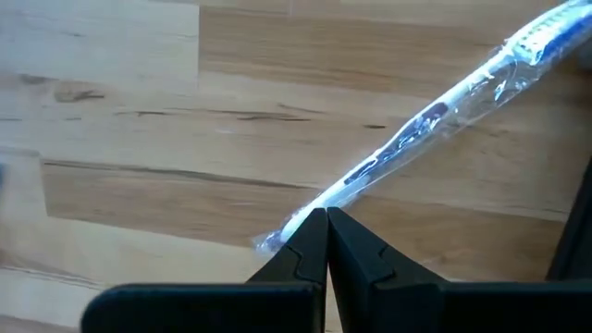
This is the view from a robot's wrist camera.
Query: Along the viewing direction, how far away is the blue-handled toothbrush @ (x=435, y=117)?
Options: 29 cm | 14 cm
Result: 14 cm
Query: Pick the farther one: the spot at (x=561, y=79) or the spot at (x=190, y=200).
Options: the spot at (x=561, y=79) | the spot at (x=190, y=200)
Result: the spot at (x=190, y=200)
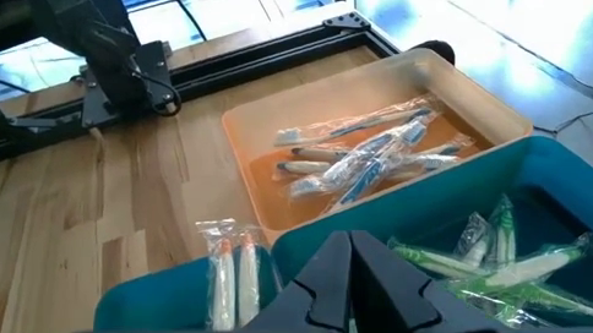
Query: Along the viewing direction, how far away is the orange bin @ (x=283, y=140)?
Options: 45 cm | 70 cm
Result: 45 cm
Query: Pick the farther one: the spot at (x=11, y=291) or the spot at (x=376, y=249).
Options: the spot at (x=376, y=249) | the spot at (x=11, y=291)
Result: the spot at (x=11, y=291)
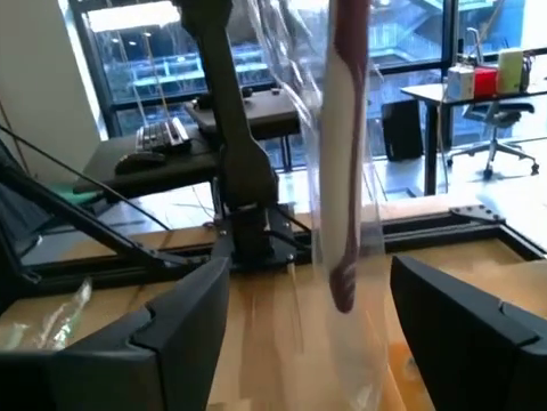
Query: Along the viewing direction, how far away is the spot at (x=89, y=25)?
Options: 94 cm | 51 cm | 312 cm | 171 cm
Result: 312 cm
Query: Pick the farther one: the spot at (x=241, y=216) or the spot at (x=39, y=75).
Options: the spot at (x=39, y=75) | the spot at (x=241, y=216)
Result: the spot at (x=39, y=75)
